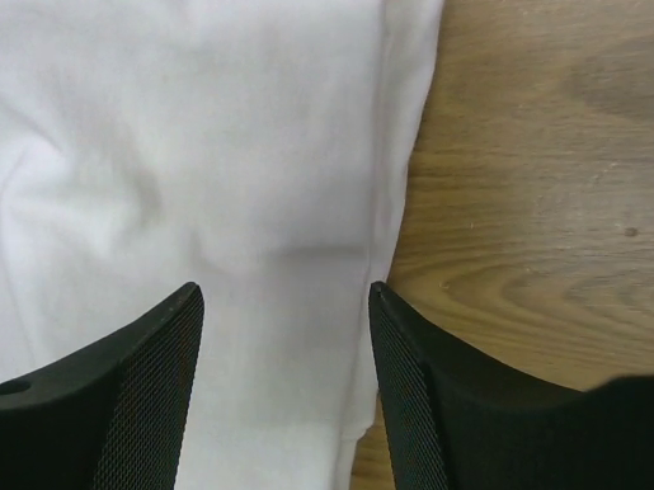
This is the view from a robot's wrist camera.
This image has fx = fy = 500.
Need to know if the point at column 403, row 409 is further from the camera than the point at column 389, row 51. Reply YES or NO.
NO

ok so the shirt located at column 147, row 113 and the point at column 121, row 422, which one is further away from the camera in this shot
the shirt located at column 147, row 113

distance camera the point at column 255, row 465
189 millimeters

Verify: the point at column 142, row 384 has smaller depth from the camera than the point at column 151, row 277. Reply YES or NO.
YES

